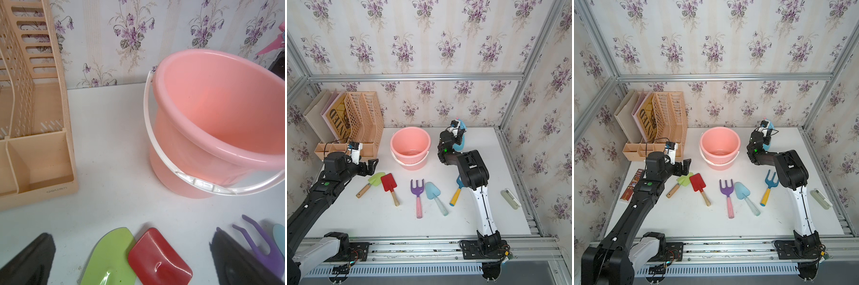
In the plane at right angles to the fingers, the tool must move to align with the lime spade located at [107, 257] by thirty-nine millimetres left and one hundred sixty-six millimetres down.
